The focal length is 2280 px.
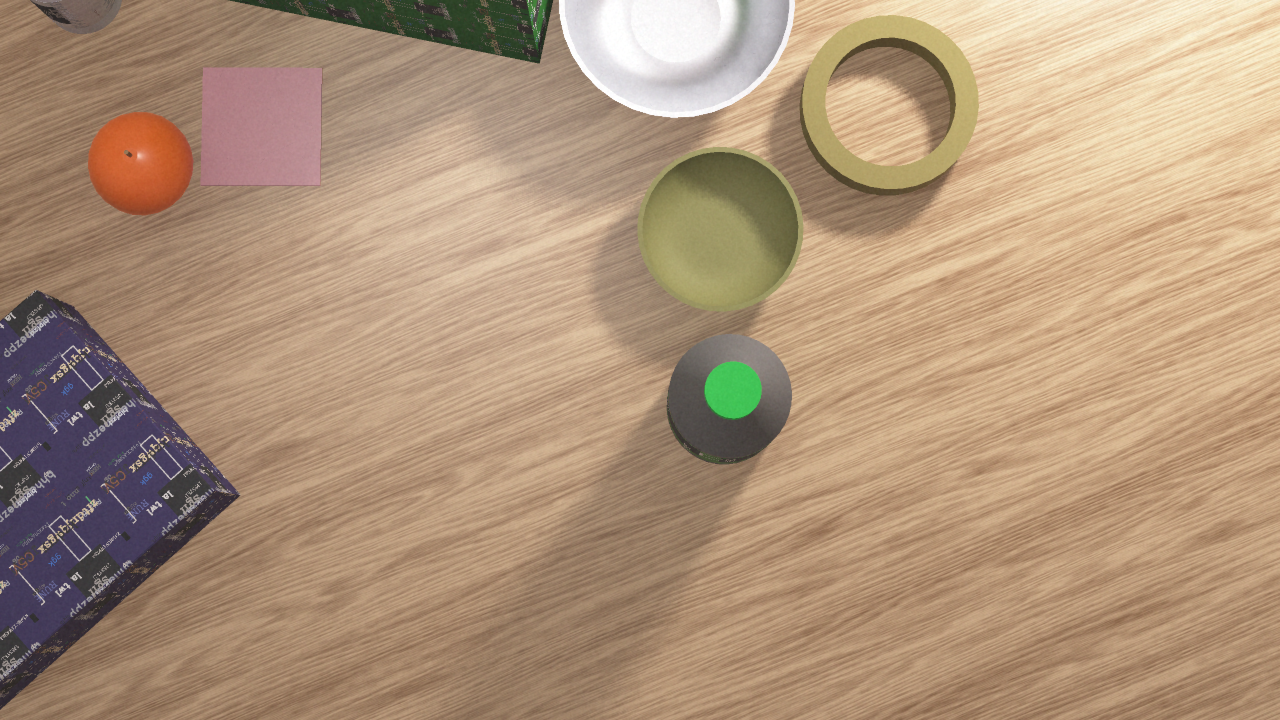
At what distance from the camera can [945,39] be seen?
1.331 meters

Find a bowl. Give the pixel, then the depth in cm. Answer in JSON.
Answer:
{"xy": [720, 229], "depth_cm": 134.2}

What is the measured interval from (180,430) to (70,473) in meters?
0.089

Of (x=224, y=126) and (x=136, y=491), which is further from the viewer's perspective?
(x=224, y=126)

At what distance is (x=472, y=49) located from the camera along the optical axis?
135.3 centimetres

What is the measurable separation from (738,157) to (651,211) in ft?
0.195

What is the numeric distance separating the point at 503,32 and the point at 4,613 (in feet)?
1.387

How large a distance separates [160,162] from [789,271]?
1.197 ft

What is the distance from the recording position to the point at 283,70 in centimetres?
135.2

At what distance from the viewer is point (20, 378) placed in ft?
4.112

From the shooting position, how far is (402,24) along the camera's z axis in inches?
52.10

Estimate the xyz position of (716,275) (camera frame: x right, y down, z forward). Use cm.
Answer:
(4.5, -5.0, 133.9)

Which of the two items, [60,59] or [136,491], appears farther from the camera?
[60,59]

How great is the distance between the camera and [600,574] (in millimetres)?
1328

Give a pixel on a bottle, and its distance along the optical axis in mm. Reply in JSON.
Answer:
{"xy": [728, 399], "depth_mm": 1200}

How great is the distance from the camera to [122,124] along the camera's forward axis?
4.270ft

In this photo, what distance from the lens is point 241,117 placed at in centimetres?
135.0

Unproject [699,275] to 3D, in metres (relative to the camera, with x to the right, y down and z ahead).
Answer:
(0.035, -0.050, 1.339)
